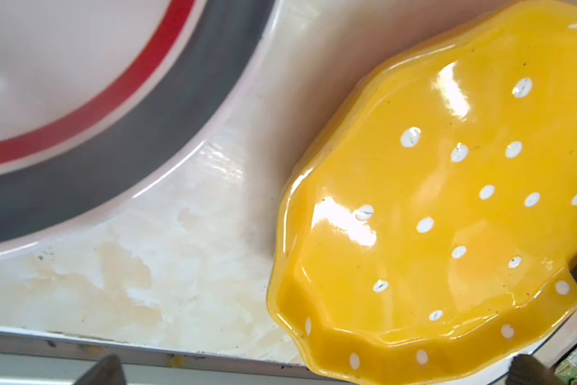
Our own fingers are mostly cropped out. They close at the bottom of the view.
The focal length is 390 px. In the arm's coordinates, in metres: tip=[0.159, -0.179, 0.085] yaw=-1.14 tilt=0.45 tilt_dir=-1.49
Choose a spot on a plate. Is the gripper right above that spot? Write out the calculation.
Plate: at (495, 159)
Spot straight below the gripper: (230, 179)
Offset right in the image ≈ 0.113 m
Offset up in the image ≈ -0.009 m, ignoring height (the point only appears above the landing spot because of the viewpoint)
Image right, in the arm's axes = (cos(yaw), sin(yaw)) = (cos(-1.14), sin(-1.14)) = (0.418, -0.909)
Image up, in the arm's axes = (-sin(yaw), cos(yaw)) = (0.909, 0.418)
Move = offset right × image right + offset up × image up = 0.113 × (0.418, -0.909) + (-0.009) × (0.909, 0.418) = (0.039, -0.106) m
Goal = tip + move = (0.159, -0.179) + (0.039, -0.106) = (0.198, -0.285) m
Length of the move = √(0.039² + (-0.106)²) = 0.113 m
Lined up (within 0.02 m)? 0.113 ≥ 0.02, so no
